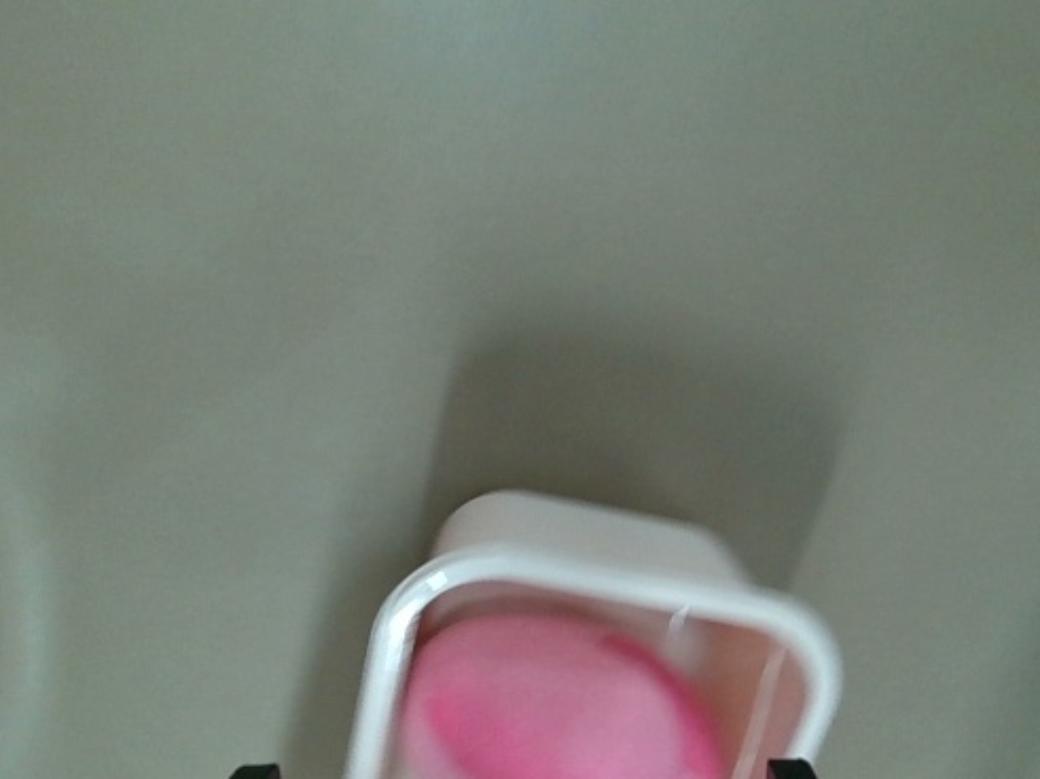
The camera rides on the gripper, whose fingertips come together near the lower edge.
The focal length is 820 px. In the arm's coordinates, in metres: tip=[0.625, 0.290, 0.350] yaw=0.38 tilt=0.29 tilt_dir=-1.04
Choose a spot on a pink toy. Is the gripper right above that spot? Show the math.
Pink toy: pixel (562, 758)
Where the gripper would land: (525, 346)
Offset right in the image ≈ 0.012 m
Offset up in the image ≈ -0.177 m
Image right, in the arm's axes = (cos(yaw), sin(yaw)) = (cos(0.38), sin(0.38)) = (0.929, 0.371)
Image up, in the arm's axes = (-sin(yaw), cos(yaw)) = (-0.371, 0.929)
Move = offset right × image right + offset up × image up = 0.012 × (0.929, 0.371) + (-0.177) × (-0.371, 0.929) = (0.077, -0.160) m
New position = tip + move = (0.625, 0.290) + (0.077, -0.160) = (0.702, 0.130) m
Distance to move = √(0.077² + (-0.160)²) = 0.178 m
Lined up (within 0.02 m)? 0.178 ≥ 0.02, so no
